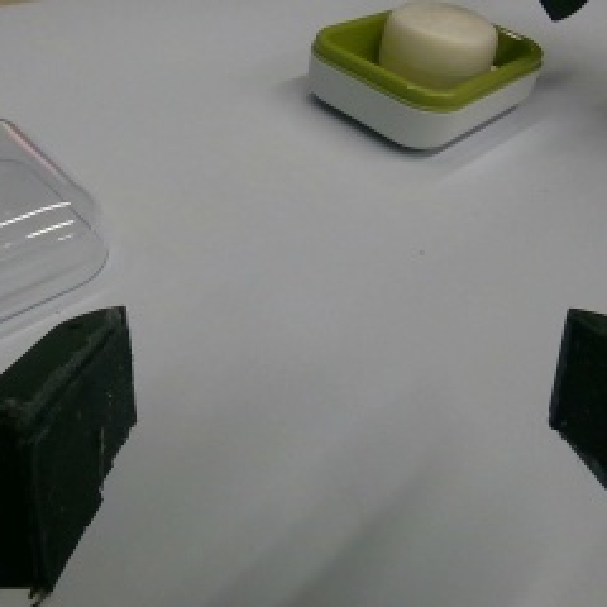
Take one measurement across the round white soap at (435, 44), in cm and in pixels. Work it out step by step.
Real size ≈ 6.1 cm
Opposite edges: (386, 32), (491, 58)
Size in pixels = sqrt((491 - 386)^2 + (58 - 32)^2) = 108 px
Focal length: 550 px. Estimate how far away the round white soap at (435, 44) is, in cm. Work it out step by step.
Distance = focal length * real size / size in pixels = 550 * 6.1 / 108 = 31.1 cm
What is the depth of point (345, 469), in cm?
16.8
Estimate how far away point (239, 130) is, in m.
0.292
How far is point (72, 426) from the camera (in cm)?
7.3
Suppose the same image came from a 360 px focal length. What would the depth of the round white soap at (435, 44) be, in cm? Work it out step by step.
Distance = focal length * real size / size in pixels = 360 * 6.1 / 108 = 20.3 cm
